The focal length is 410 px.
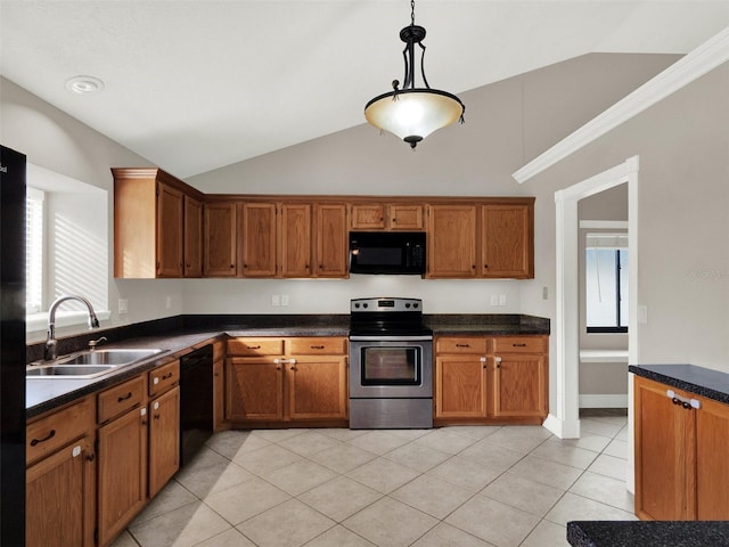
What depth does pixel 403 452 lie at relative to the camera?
3.19m

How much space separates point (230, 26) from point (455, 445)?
3.28 meters

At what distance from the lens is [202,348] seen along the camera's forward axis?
3.17 meters

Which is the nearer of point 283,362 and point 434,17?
point 434,17

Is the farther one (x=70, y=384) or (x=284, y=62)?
(x=284, y=62)

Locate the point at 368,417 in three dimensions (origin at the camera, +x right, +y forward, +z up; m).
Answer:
(0.04, 3.68, -1.30)

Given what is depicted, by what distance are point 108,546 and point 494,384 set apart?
3.02 m

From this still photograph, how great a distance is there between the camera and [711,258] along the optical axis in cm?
204

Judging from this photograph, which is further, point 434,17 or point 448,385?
point 448,385

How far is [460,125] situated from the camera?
14.4 feet

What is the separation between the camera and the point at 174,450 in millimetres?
2721

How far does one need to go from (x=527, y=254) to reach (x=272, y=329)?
259 centimetres

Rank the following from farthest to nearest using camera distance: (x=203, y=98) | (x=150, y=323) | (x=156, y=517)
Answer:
(x=150, y=323)
(x=203, y=98)
(x=156, y=517)

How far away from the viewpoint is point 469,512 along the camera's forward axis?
2.38 metres

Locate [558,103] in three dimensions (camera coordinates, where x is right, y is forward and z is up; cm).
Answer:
(203, 427, 178)

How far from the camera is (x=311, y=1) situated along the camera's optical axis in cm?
211

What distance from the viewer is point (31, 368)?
215 centimetres

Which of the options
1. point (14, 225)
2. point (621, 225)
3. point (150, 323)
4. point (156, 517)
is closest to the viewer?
point (14, 225)

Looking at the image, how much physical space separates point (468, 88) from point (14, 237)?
4.09 metres

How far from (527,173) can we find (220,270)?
3.20m

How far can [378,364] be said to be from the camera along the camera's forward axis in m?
3.71

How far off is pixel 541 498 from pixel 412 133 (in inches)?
90.9

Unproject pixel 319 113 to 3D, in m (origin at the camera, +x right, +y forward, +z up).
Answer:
(-0.40, 3.64, 1.42)
